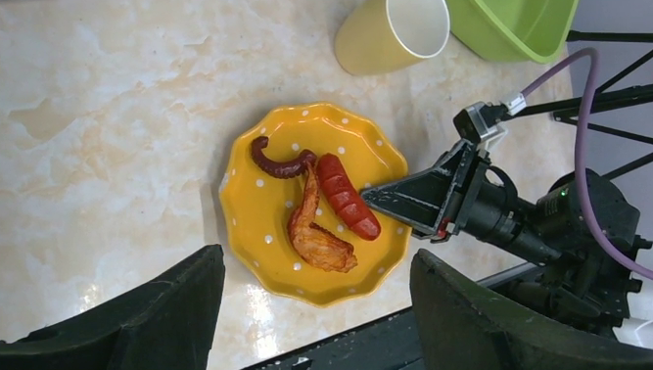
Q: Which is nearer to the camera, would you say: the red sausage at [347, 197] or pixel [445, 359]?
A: pixel [445, 359]
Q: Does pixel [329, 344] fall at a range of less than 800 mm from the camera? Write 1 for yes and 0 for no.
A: 1
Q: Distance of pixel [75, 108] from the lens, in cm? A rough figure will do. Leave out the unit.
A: 33
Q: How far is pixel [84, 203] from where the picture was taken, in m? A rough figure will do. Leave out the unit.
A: 0.33
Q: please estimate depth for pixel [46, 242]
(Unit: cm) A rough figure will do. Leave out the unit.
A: 31
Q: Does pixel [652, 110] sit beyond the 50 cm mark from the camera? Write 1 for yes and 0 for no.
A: 1
